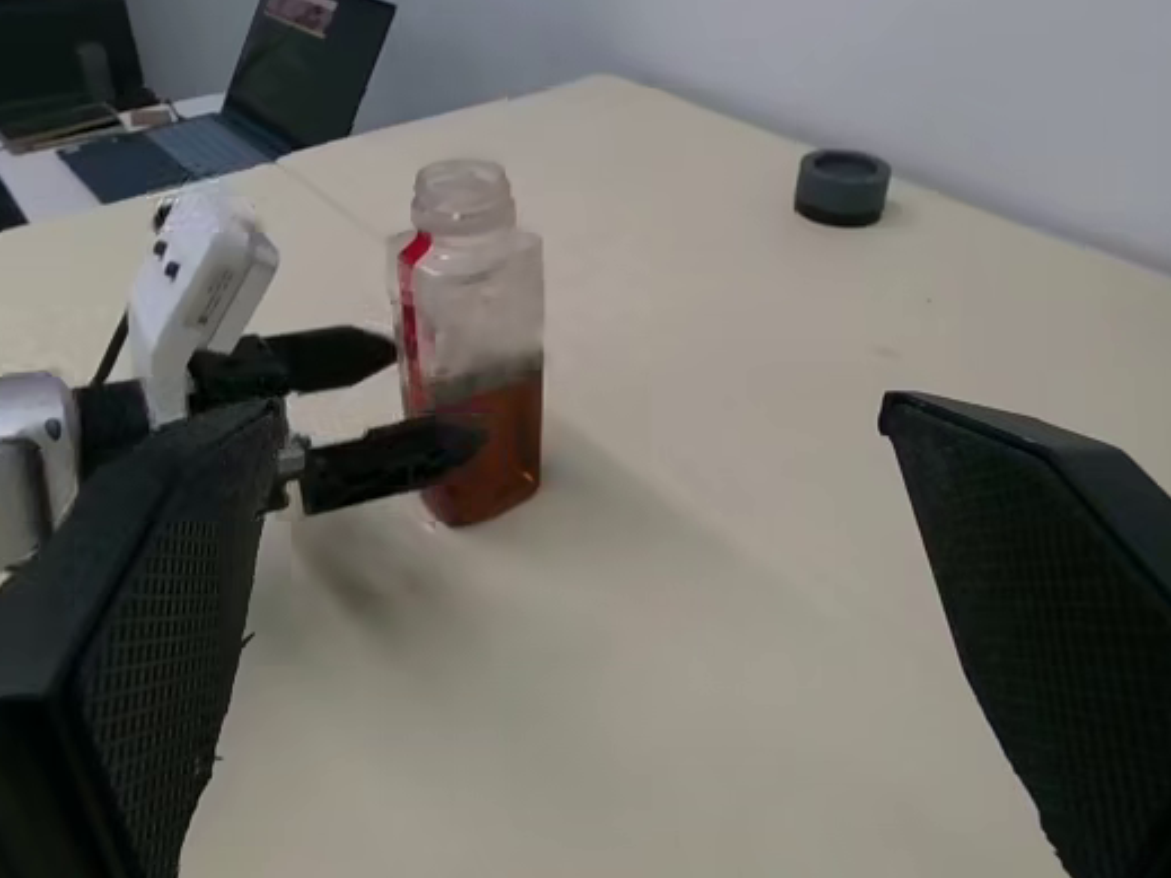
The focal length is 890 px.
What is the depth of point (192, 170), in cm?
100.8
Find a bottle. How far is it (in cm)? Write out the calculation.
Location: (470, 341)
Edges: (398, 345), (543, 339)
Size in the image = √((543 − 398)² + (345 − 339)²) = 145 px
Real size ≈ 5.7 cm
Distance from the camera = focal length × real size / size in the image = 890 × 5.7 / 145 = 35.0 cm
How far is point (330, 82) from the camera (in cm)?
99.9
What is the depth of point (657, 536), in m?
0.382
